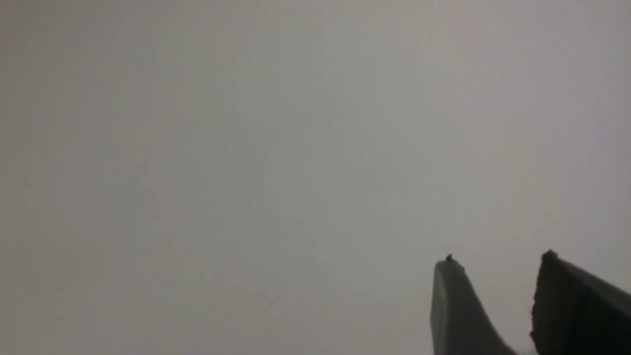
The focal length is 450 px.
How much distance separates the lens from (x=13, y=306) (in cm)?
39.0

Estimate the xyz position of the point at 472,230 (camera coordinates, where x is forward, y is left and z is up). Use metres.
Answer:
(0.400, -0.132, -0.040)

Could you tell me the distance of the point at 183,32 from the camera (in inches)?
17.11

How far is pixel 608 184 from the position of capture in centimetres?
40.7

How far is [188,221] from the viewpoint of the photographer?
1.323ft

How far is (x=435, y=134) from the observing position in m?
0.415

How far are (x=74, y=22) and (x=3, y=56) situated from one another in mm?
75

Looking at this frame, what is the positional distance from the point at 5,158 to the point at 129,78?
13.5cm

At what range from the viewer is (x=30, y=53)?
0.433m

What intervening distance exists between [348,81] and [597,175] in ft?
0.798

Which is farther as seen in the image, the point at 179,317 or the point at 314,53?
the point at 314,53

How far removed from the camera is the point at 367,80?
1.392ft

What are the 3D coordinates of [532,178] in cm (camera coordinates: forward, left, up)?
(40.7, -18.8, 0.6)

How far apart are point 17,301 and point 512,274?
1.424 ft

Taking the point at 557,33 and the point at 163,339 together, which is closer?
the point at 163,339

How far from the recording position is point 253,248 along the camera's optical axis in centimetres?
39.9

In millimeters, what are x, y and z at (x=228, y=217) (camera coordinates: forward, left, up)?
(404, 87, -29)

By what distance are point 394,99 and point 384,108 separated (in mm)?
13

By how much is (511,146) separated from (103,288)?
1.268ft

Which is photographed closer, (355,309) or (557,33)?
(355,309)

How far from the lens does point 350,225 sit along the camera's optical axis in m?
0.402
